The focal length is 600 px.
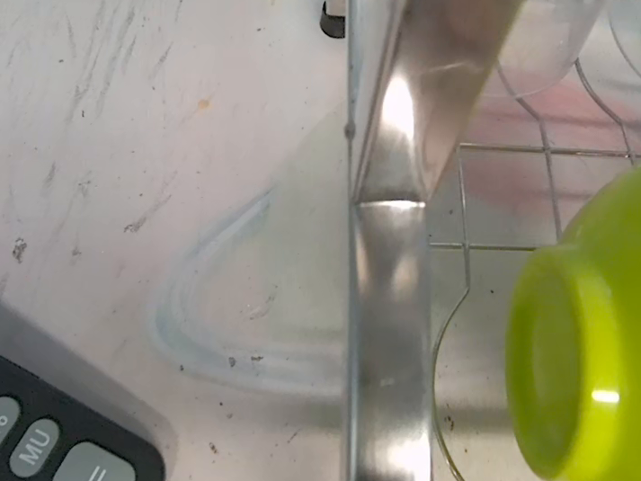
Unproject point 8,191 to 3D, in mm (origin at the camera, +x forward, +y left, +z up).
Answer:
(252, 122, 18)

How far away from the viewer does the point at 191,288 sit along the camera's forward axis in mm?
242

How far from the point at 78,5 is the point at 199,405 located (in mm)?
180

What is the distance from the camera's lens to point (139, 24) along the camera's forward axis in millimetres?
285

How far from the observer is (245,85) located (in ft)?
0.908

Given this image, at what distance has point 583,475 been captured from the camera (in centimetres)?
11.8

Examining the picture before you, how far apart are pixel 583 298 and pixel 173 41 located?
223 mm

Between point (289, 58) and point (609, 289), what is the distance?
200 mm

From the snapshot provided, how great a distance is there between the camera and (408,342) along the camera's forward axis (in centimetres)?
7.7

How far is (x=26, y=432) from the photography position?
0.662 ft

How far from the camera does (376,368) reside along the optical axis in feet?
0.252

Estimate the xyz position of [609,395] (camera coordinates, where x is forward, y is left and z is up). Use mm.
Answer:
(112, -56, -28)

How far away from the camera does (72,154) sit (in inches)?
10.22

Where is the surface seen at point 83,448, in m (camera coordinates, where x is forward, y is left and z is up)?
(0.203, 0.074, -0.062)

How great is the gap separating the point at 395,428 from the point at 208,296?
17.3 cm

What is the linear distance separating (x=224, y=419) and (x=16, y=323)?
0.083 m

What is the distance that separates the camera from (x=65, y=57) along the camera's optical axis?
276 millimetres
